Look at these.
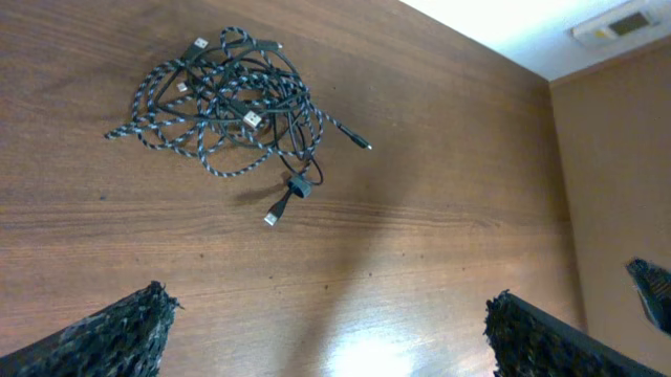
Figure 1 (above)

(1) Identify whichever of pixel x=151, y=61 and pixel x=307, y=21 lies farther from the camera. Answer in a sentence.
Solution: Pixel x=307, y=21, it's more distant.
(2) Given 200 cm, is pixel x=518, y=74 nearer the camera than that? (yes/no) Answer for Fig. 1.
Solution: yes
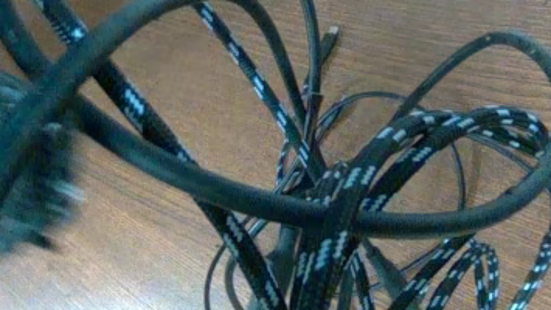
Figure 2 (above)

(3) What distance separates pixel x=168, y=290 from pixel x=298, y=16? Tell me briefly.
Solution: Looks like 25.7 cm.
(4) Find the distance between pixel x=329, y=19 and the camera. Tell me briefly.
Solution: 42.3 cm from the camera.
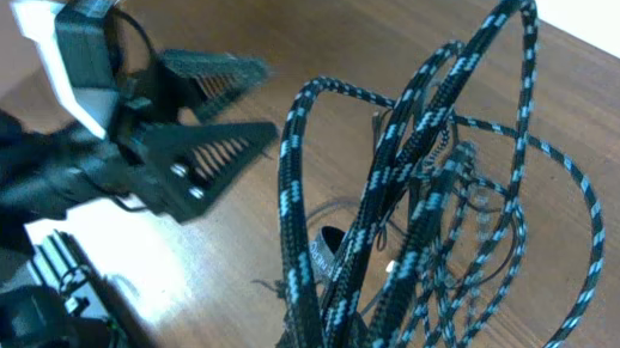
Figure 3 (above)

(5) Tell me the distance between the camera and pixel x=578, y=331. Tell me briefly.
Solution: Roughly 40.5 cm from the viewpoint.
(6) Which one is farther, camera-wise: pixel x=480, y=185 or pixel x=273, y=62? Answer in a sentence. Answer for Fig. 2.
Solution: It would be pixel x=273, y=62.
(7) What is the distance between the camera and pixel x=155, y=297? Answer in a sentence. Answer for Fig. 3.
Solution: It's 53.8 cm away.
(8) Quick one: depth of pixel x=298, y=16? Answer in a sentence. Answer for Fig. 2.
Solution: The camera is 44.3 cm from pixel x=298, y=16.
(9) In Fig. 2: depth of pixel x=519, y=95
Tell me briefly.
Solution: 31.4 cm, roughly.
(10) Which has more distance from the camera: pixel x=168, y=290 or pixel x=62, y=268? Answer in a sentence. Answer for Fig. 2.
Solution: Pixel x=62, y=268 is more distant.
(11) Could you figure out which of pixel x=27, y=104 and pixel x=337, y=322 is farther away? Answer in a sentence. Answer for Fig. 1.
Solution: My answer is pixel x=337, y=322.
